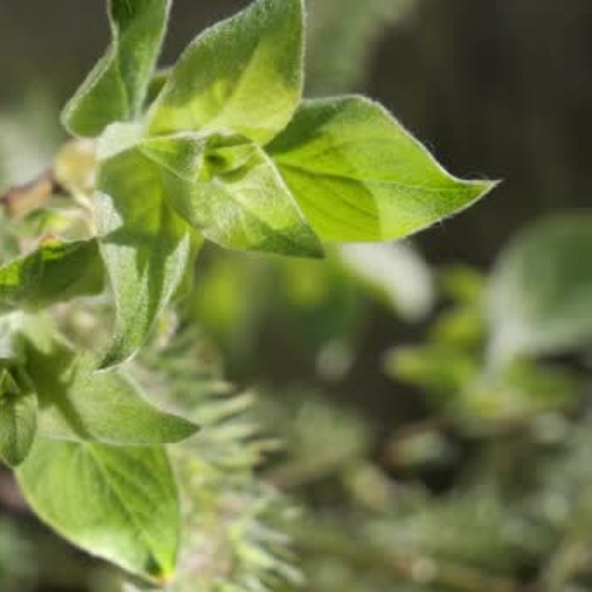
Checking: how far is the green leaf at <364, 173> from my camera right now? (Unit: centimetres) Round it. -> Somewhere near 16 cm.
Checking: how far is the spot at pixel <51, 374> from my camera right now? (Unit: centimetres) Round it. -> Somewhere near 16 cm.
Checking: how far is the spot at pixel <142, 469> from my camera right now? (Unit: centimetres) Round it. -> Somewhere near 17 cm.
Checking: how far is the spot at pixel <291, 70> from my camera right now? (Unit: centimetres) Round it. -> Somewhere near 16 cm.
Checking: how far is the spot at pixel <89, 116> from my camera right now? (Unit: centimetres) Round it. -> Somewhere near 16 cm.
